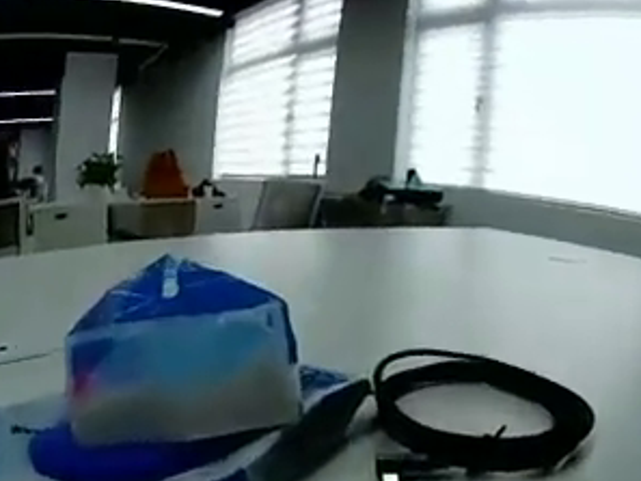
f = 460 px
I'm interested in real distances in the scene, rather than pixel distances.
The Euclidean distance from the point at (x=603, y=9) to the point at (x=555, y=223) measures 1.20 m.
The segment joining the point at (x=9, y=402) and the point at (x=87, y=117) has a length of 5.92 m.
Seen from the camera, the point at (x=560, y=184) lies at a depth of 2.11 m.
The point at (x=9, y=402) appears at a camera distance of 0.23 m.
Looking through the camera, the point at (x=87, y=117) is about 5.16 m away.
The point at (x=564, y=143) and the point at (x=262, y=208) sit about 1.63 m from each other.
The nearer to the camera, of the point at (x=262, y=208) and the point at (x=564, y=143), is the point at (x=564, y=143).
